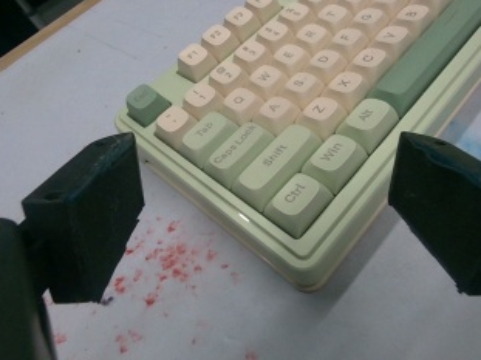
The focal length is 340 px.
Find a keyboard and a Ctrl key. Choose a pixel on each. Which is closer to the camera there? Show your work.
Keyboard: pixel (325, 70), depth ≈ 16.1 cm
Ctrl key: pixel (300, 201), depth ≈ 12.5 cm
Comparison: 12.5 < 16.1
Closer: Ctrl key
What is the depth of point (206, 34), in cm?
19.3
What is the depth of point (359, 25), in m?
0.174
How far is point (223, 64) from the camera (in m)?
0.178
